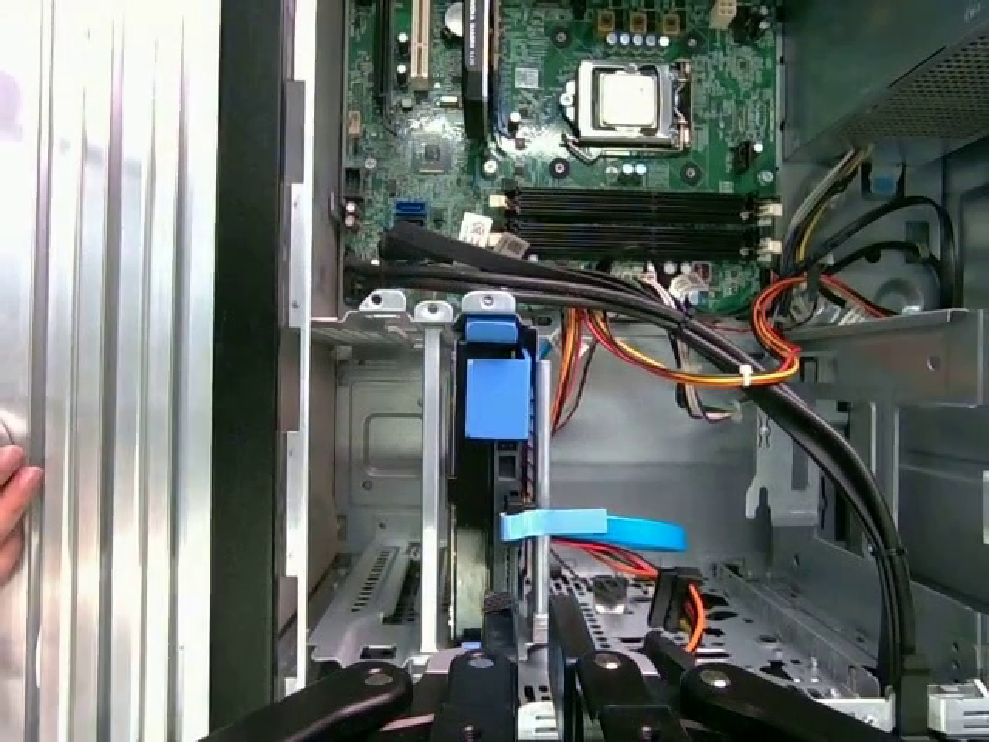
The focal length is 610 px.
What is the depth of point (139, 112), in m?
0.35
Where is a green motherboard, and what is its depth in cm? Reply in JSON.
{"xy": [410, 150], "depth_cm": 34.3}
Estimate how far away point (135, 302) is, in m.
0.35
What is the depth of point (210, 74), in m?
0.35
